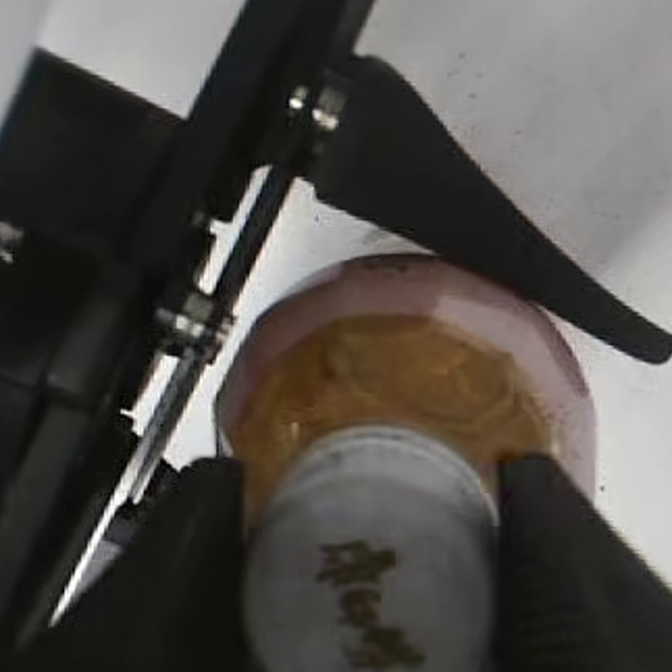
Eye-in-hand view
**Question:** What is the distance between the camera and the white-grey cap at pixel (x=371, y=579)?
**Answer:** 10.8 cm.

